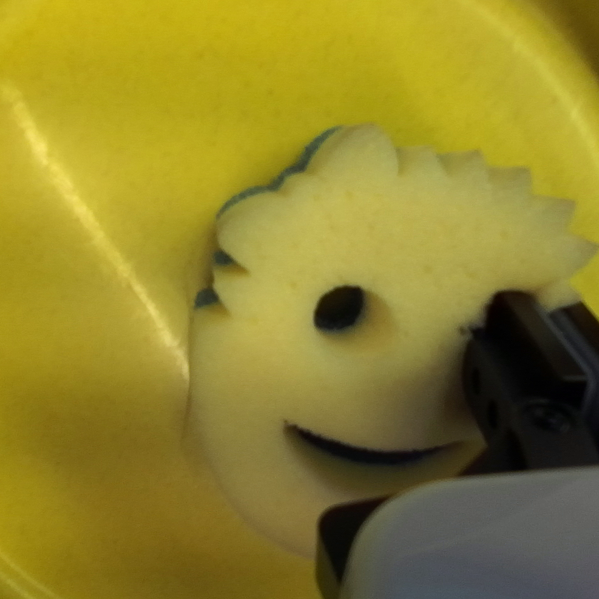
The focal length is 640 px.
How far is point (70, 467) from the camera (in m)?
0.201
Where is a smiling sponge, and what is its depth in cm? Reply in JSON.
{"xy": [372, 249], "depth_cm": 14.4}
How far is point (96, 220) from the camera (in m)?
0.179
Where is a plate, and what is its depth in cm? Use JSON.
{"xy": [36, 135], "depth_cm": 17.3}
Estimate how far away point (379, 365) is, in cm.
15.3
